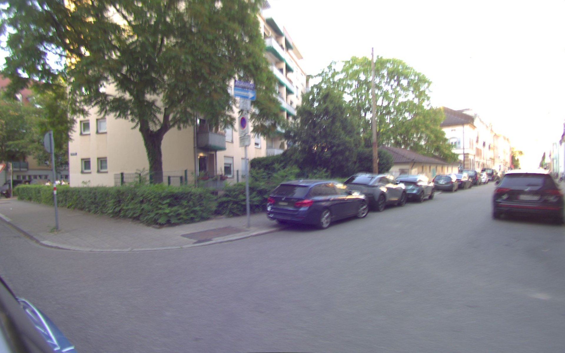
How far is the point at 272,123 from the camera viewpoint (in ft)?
48.0

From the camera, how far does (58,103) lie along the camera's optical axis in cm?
1613

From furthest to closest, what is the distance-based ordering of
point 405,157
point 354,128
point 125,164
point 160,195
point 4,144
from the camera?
point 4,144 > point 405,157 > point 125,164 > point 354,128 > point 160,195

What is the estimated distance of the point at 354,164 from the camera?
21233 mm

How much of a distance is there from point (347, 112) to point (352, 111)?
39 cm

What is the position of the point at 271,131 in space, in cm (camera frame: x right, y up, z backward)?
(-31, 205, -1425)

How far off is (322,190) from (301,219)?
44.7 inches

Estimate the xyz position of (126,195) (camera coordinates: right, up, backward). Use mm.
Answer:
(-5396, -702, -10461)

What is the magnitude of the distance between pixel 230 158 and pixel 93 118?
10.2 metres

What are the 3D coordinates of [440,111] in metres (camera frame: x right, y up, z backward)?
(21.59, 8.32, -39.06)

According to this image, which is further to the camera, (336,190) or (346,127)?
(346,127)

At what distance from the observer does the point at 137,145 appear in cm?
2009

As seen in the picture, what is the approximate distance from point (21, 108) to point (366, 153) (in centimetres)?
4248

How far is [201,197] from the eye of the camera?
10077 millimetres

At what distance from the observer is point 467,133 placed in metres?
49.8

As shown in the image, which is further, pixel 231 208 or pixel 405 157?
pixel 405 157

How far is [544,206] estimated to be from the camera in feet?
28.0

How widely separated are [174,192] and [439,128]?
3551 centimetres

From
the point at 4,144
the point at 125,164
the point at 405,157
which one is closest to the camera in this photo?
the point at 125,164

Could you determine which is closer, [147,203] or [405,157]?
[147,203]

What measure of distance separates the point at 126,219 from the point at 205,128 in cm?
948

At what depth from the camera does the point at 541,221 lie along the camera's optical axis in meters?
8.57

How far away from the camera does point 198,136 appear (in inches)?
743
